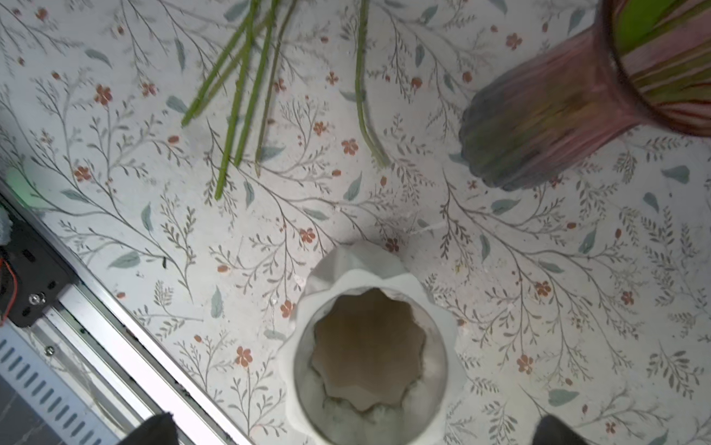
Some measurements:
### How much distance separates the camera from the spot at pixel (540, 135)?
~26 centimeters

### For this image, determine the depth of the spot at pixel (120, 33).
~37 centimeters

### Is the spot at pixel (167, 13) in excess of 24 centimeters from the lens?
Yes

### distance from camera to the spot at pixel (468, 18)?
~38 centimeters

### Can you tell if the spot at pixel (699, 213) is more than 24 centimeters away from the camera?
Yes

### For this image, determine the depth of the spot at pixel (494, 431).
~37 centimeters

### Quick check: how far is the spot at pixel (540, 135) from the spot at pixel (167, 13)?
~37 centimeters

